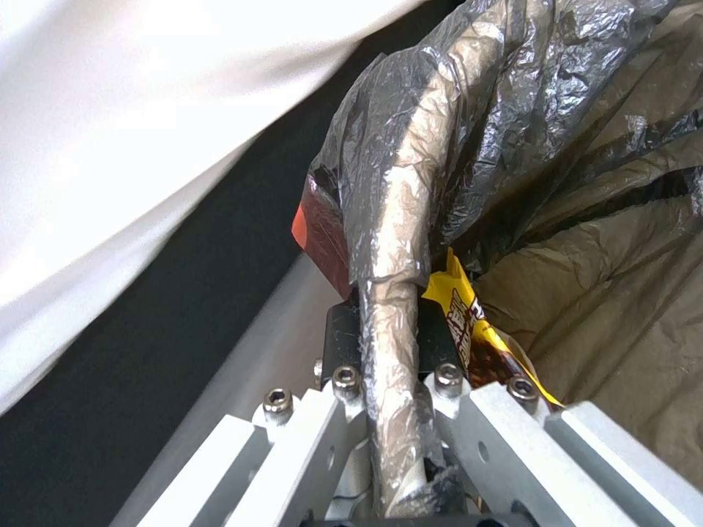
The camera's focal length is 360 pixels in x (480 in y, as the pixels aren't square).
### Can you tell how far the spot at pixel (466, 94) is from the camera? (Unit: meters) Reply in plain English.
The range from the camera to the spot at pixel (466, 94) is 0.101 meters.

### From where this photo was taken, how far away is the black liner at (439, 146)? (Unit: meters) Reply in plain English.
The distance from the camera to the black liner at (439, 146) is 0.100 meters.

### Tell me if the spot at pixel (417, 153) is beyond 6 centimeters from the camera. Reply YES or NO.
YES

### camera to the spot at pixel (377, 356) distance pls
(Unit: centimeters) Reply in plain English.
The spot at pixel (377, 356) lies at roughly 9.0 centimeters from the camera.

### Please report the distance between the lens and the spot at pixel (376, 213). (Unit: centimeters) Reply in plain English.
The distance from the camera to the spot at pixel (376, 213) is 9.6 centimeters.

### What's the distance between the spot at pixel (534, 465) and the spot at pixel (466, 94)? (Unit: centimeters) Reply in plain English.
Straight-line distance, the spot at pixel (534, 465) to the spot at pixel (466, 94): 7.4 centimeters.

